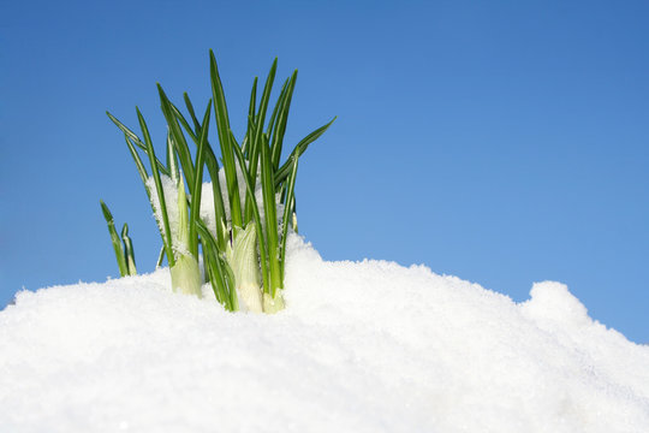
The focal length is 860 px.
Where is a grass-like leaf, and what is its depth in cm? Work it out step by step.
Pixel: (114, 239)
Edge pixels: (102, 200), (125, 274)
Size in pixels = √((125 - 102)² + (274 - 200)²) = 77 px
Real size ≈ 3.3 cm
Distance from the camera = focal length × real size / size in pixels = 860 × 3.3 / 77 = 36.9 cm
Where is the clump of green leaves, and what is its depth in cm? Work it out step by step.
Pixel: (232, 214)
Edge pixels: (210, 51), (232, 310)
Size in pixels = √((232 - 210)² + (310 - 51)²) = 260 px
Real size ≈ 9.6 cm
Distance from the camera = focal length × real size / size in pixels = 860 × 9.6 / 260 = 31.8 cm
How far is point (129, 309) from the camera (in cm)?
28.5
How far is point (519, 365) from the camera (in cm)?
26.8
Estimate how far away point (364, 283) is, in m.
0.30
